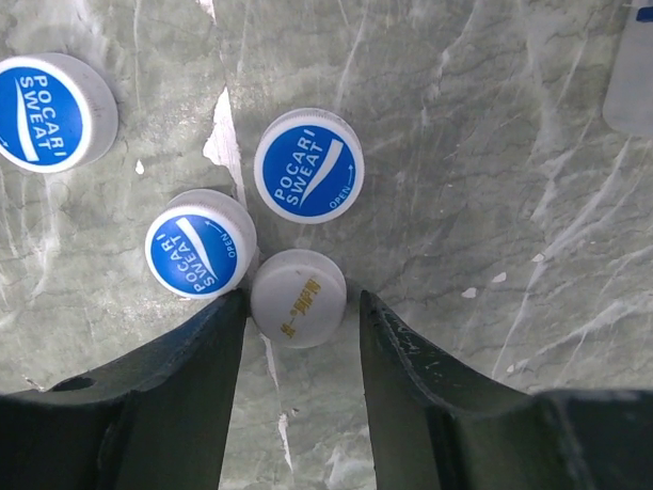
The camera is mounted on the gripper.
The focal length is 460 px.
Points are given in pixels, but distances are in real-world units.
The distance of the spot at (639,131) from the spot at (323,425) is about 14 cm.
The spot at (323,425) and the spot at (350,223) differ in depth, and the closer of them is the spot at (350,223).
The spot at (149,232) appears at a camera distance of 13 cm.
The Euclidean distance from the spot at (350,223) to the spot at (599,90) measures 8 cm.
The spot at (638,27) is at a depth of 11 cm.
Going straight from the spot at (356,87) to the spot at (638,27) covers 7 cm.
